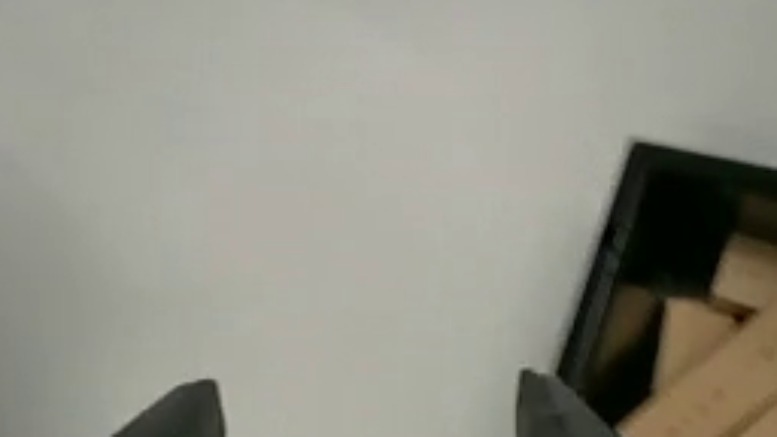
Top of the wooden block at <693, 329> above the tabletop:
3.0 cm
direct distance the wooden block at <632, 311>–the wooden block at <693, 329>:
3.1 cm
